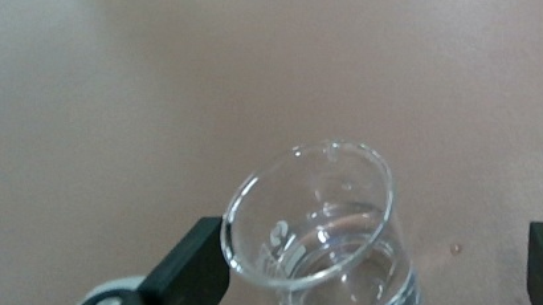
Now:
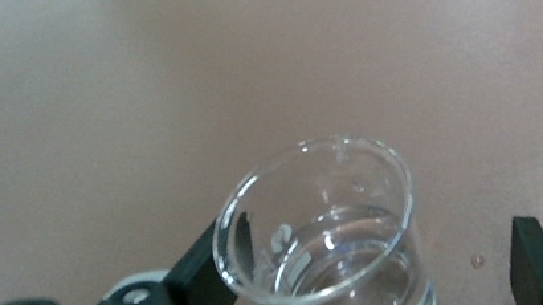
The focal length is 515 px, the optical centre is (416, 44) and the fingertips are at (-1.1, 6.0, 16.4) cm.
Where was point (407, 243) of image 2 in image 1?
[390, 233]
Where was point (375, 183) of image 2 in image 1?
[361, 182]
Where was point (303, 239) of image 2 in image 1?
[299, 233]
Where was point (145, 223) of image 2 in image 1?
[149, 225]
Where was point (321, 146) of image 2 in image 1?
[312, 150]
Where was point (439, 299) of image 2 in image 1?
[422, 283]
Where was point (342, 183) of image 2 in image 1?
[332, 183]
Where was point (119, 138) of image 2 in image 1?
[120, 146]
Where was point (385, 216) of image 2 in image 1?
[371, 211]
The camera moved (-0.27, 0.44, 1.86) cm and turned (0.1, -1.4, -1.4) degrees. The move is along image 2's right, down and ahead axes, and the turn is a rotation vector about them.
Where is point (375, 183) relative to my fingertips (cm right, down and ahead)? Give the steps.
Match in image 1: (361, 182)
Lens distortion: small
Without the rotation = (361, 182) rotated by (-0.1, 1.4, 1.4) degrees = (370, 181)
Shift in x = 370 − 375 = -5 px, too small to triangulate
Depth ≈ 15.4 cm
Right of the camera = (x − centre x) × depth / focal length = (375 − 416) × 15.4 / 515 = -1.2 cm
Down from the camera = (y − centre y) × depth / focal length = (183 − 44) × 15.4 / 515 = 4.2 cm
Offset = (right, down, depth) − fingertips = (-1.2, 4.2, 15.4) − (-1.1, 6.0, 16.4) = (-0.1, -1.8, -1.0) cm
Between the fingers? no
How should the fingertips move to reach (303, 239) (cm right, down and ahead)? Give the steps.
Match in image 1: (299, 233)
Lens distortion: small
Without the rotation = (299, 233) rotated by (-0.1, 1.4, 1.4) degrees = (308, 230)
Shift in y = 230 − 239 = -9 px, too small to triangulate
Depth ≈ 14.5 cm
Right of the camera = (x − centre x) × depth / focal length = (303 − 416) × 14.5 / 515 = -3.2 cm
Down from the camera = (y − centre y) × depth / focal length = (239 − 44) × 14.5 / 515 = 5.5 cm
Offset = (right, down, depth) − fingertips = (-3.2, 5.5, 14.5) − (-1.1, 6.0, 16.4) = (-2.1, -0.5, -1.9) cm
Between the fingers? maybe
